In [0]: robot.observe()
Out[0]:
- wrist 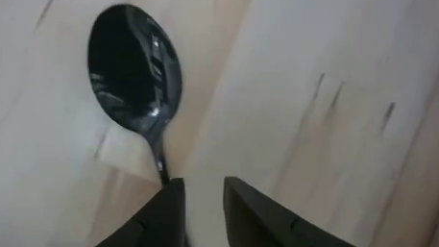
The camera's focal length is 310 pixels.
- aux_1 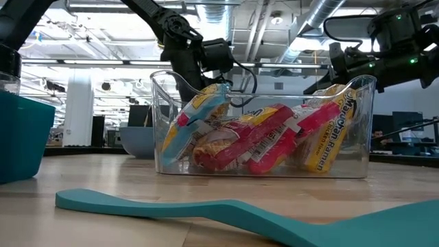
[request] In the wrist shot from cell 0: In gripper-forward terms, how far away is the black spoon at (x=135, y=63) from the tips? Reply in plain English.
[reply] In the gripper's forward direction, the gap from the tips to the black spoon at (x=135, y=63) measures 1 in.
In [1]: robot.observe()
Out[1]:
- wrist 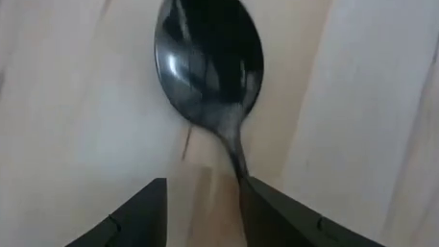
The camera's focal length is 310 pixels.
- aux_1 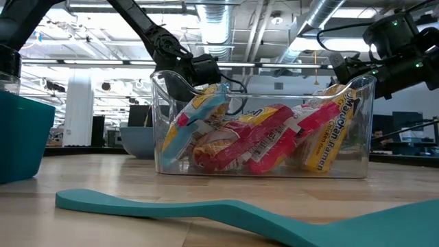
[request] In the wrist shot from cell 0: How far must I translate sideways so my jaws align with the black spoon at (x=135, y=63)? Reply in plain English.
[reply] The left-right offset of the black spoon at (x=135, y=63) with respect to the end effector is 1 in left.
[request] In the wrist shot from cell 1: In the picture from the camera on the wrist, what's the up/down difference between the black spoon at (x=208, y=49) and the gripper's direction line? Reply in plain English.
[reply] In the wrist view, the vertical jog that puts the tool tip in line with the black spoon at (x=208, y=49) is 2 in up.
